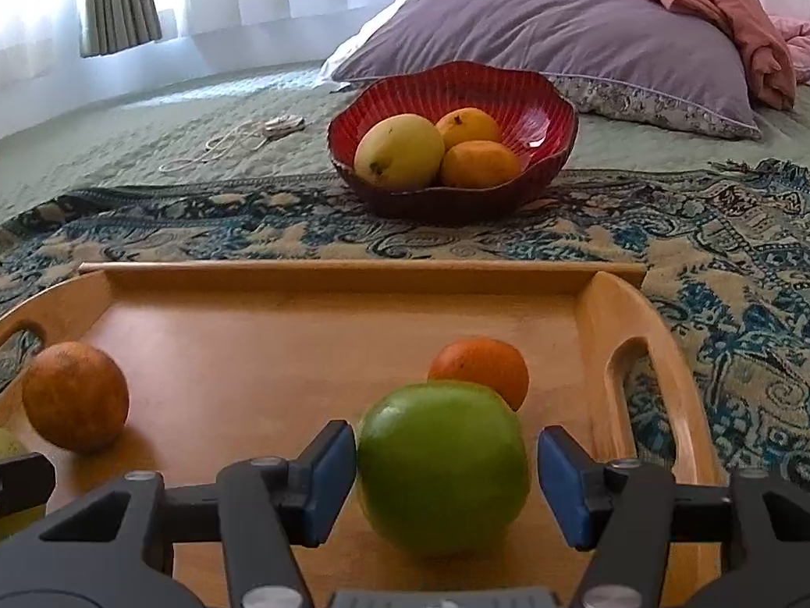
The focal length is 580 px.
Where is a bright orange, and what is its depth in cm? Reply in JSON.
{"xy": [484, 361], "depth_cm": 22.9}
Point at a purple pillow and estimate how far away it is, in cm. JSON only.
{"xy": [623, 58], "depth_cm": 73.2}
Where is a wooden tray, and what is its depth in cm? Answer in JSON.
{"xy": [237, 357], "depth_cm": 29.0}
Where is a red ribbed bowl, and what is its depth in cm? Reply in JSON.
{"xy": [536, 122], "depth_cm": 50.1}
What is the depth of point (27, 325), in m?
0.286
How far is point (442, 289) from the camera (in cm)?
33.3
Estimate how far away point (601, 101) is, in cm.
75.1
